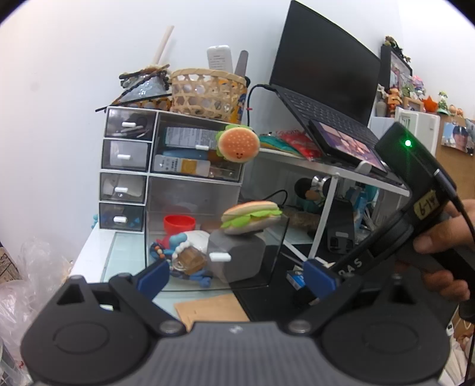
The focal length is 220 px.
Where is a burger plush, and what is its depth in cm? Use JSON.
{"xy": [237, 145], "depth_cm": 29.6}
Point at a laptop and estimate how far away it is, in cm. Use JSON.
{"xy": [323, 86], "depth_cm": 43.9}
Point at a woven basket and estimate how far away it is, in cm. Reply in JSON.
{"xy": [207, 92], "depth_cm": 27.1}
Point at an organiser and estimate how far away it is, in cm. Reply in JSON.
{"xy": [124, 166], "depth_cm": 28.0}
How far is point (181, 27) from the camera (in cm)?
34.9
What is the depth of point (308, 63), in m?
0.401
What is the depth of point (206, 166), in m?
0.324
